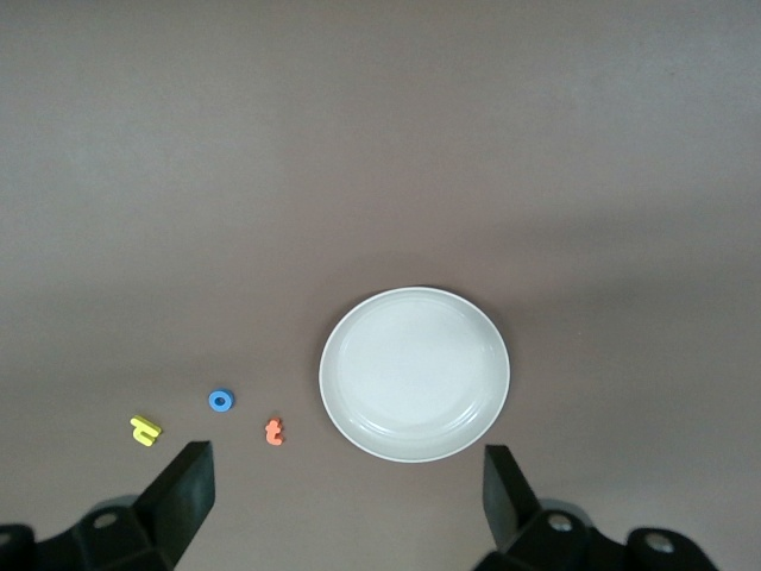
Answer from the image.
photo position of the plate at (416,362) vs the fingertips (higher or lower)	higher
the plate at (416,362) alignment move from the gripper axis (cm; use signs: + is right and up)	(5, -6)
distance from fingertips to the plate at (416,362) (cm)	34
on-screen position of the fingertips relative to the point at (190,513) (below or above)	above
